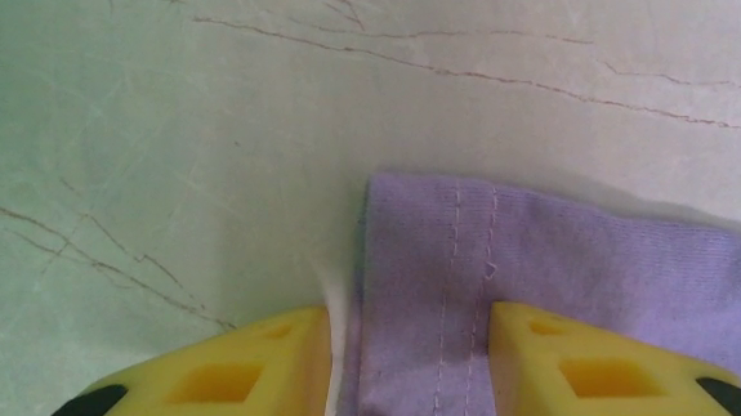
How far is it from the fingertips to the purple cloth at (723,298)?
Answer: Approx. 6.1 centimeters.
